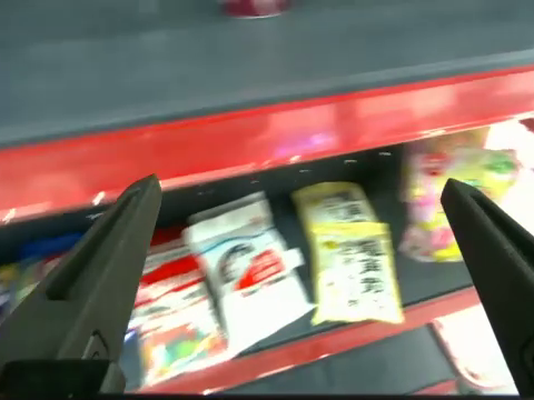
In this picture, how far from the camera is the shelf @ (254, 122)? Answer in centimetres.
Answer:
It's roughly 22.7 centimetres from the lens.
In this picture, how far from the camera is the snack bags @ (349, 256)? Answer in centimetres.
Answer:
It's roughly 61.3 centimetres from the lens.
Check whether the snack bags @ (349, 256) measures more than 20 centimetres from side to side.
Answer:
no
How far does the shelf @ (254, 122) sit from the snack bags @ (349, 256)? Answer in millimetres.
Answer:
Just about 430 millimetres.
